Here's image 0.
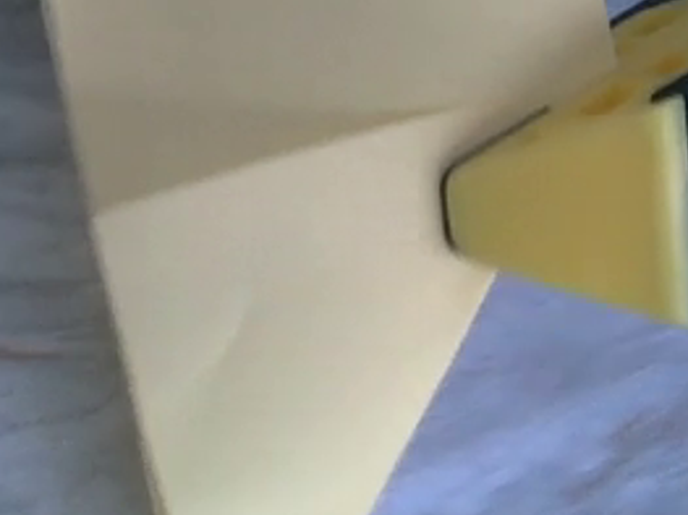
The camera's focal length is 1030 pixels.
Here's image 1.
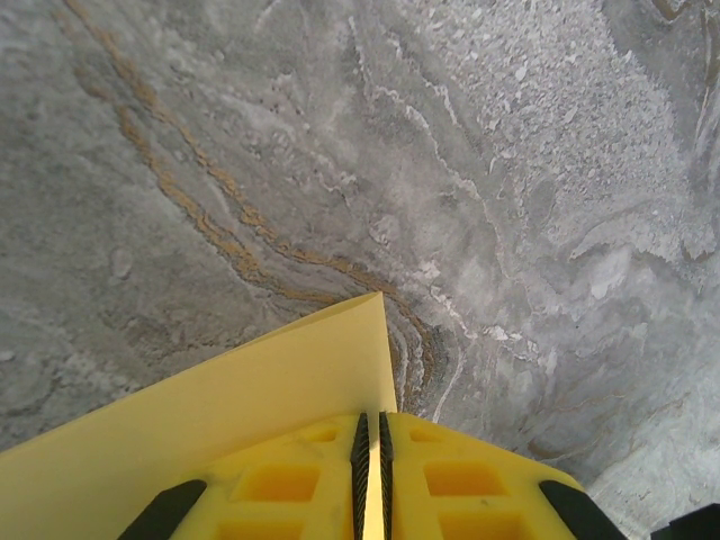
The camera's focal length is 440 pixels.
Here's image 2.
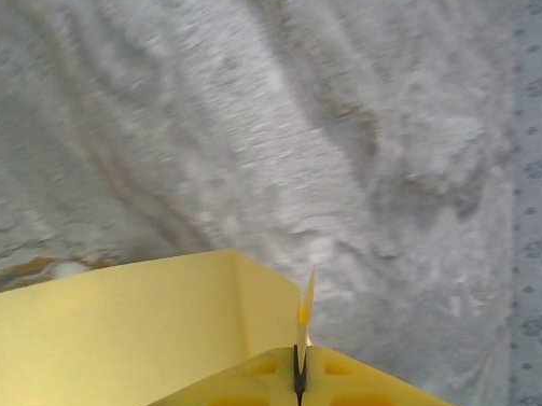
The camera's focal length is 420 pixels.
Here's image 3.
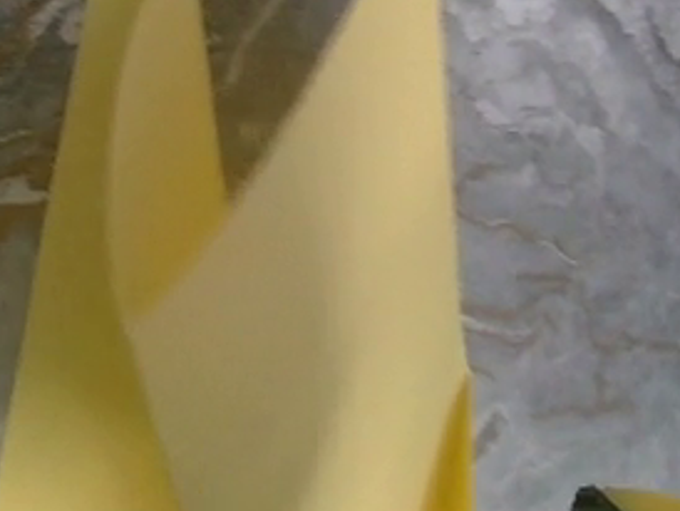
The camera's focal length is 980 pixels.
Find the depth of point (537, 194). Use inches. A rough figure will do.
8 inches
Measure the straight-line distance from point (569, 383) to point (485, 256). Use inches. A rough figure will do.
2 inches
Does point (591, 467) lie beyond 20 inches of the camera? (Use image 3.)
no
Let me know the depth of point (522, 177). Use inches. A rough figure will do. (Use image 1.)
4 inches
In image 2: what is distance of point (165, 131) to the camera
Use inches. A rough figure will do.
6 inches
